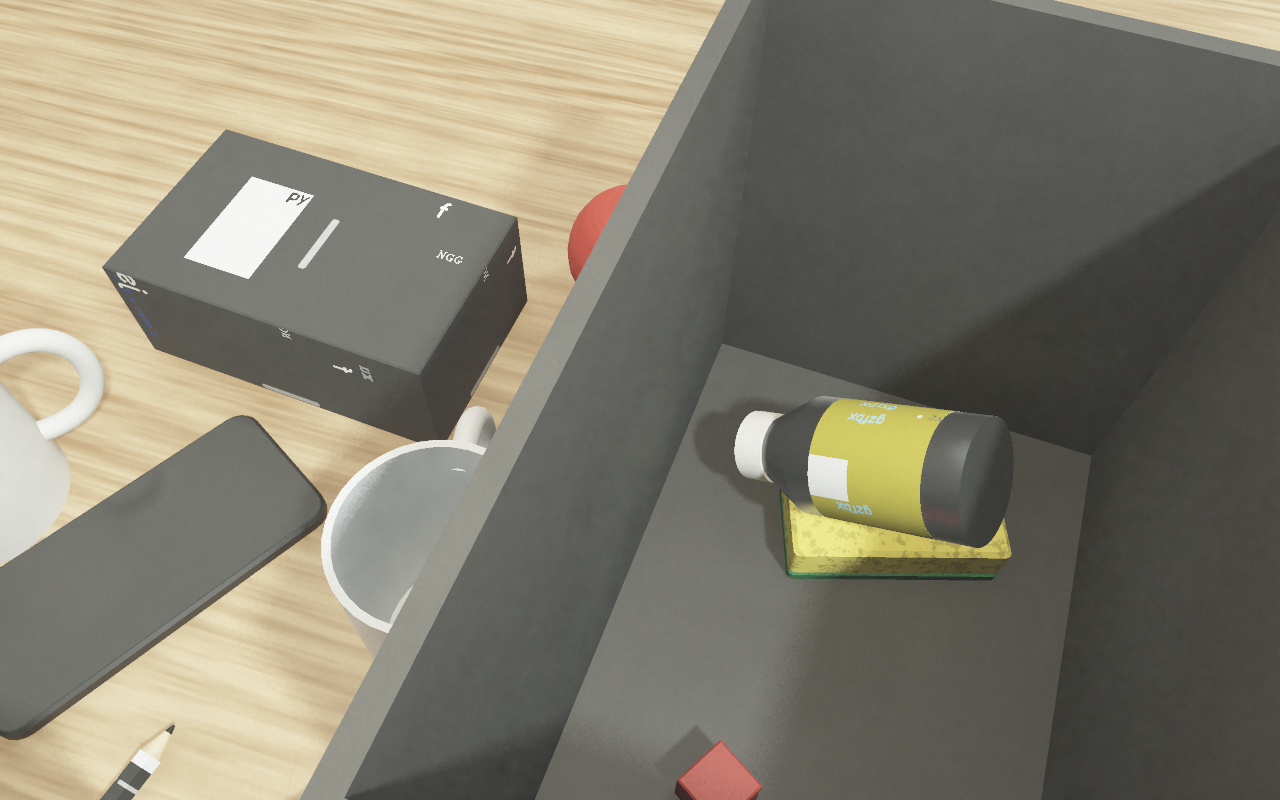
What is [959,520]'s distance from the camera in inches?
14.26

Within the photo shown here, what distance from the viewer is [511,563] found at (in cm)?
25.1

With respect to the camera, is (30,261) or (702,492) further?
(30,261)

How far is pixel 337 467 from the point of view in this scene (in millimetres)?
477

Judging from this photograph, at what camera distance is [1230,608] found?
286mm

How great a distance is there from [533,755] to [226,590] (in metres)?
0.166

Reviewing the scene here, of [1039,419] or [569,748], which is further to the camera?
[1039,419]

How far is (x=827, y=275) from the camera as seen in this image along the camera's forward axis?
1.475 ft

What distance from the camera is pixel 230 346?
47.6 cm

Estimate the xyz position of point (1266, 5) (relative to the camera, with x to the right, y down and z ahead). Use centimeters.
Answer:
(42.2, -26.6, 68.4)

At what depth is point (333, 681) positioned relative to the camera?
0.421 metres

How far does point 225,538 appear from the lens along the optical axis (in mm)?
447

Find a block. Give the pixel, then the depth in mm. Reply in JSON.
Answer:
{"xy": [718, 778], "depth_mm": 377}

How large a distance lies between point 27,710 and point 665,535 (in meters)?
0.268

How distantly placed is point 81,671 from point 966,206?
40.0cm

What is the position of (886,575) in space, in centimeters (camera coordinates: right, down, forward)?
(10.7, 7.6, 44.2)

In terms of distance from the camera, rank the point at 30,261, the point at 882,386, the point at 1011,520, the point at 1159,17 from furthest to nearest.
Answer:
the point at 1159,17, the point at 30,261, the point at 882,386, the point at 1011,520

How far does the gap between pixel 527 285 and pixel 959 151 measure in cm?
24.5
